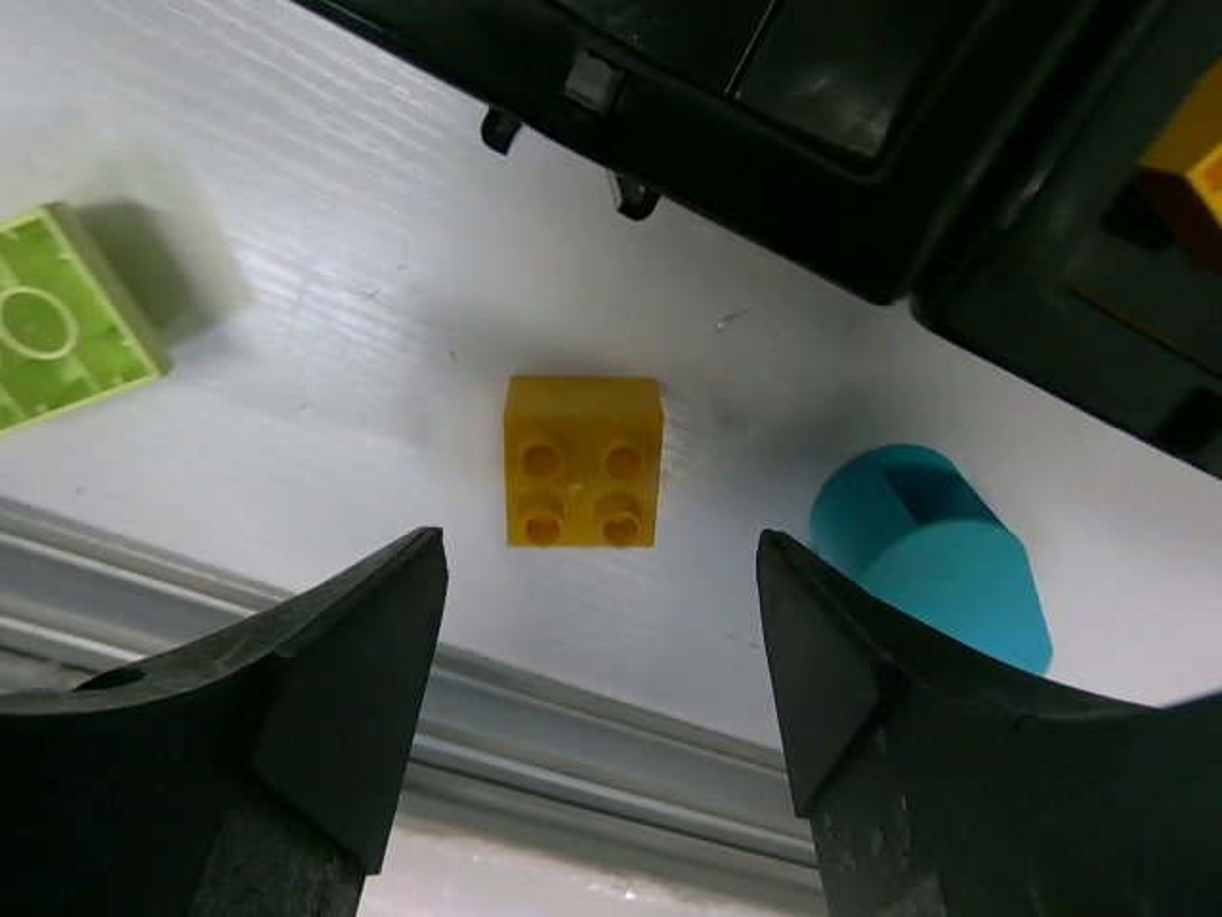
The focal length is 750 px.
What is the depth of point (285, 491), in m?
0.17
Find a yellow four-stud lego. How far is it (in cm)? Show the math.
Location: (583, 459)
Endpoints: (584, 377), (584, 547)
Size in the image = 547 - 377 = 170 px
Real size ≈ 3.6 cm
Distance = focal length × real size / size in the image = 750 × 3.6 / 170 = 15.9 cm
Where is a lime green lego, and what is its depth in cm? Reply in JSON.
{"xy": [69, 316], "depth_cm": 13.1}
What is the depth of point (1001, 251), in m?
0.07
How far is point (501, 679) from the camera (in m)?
0.21
